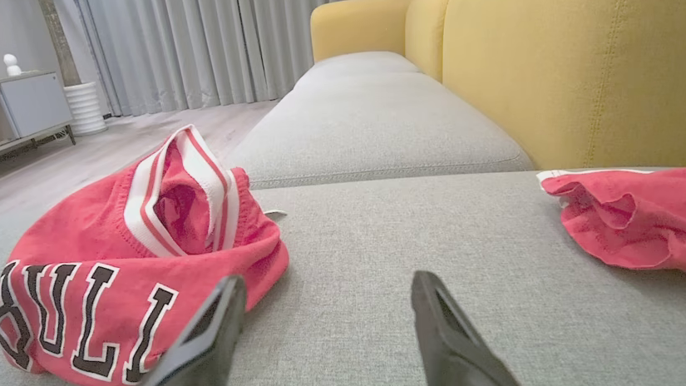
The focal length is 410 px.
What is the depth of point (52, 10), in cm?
292.0
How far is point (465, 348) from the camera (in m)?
0.08
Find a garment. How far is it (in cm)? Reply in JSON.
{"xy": [123, 272], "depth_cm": 21.6}
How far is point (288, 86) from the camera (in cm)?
370.1
